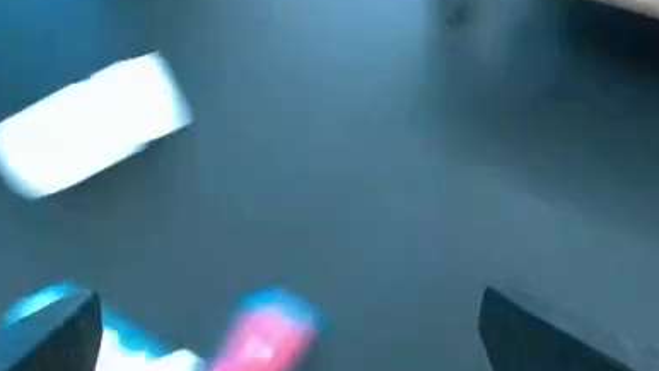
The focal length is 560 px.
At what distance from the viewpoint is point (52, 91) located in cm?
24.9

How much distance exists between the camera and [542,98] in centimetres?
22.2

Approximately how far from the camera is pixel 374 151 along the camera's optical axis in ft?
0.717

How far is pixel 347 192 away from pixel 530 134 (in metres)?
0.069

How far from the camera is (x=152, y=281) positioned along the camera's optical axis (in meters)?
0.202

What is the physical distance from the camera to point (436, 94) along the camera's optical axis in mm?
227

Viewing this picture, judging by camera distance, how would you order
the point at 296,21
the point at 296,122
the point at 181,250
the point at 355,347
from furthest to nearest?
1. the point at 296,21
2. the point at 296,122
3. the point at 181,250
4. the point at 355,347

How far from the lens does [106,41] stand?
0.259 metres

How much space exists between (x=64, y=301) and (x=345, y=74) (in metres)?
0.168

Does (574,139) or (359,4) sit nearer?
(574,139)

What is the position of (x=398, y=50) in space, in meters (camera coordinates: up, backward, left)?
(0.055, -0.239, -0.027)

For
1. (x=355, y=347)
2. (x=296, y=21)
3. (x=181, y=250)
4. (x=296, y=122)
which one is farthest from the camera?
(x=296, y=21)

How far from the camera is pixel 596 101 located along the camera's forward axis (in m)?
0.219

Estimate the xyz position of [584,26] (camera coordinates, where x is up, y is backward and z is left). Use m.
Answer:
(0.061, -0.235, -0.098)

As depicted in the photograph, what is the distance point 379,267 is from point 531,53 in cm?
10.5

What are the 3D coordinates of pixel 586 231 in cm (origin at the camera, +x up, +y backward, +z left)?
(-1.6, -19.7, -8.5)

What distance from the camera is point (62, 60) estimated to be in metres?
0.257

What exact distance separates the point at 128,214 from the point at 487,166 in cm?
13.9

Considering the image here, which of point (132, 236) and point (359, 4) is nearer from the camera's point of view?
point (132, 236)

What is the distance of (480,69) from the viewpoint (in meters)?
0.231

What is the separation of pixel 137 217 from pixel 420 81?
126 mm

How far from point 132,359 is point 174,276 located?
35mm
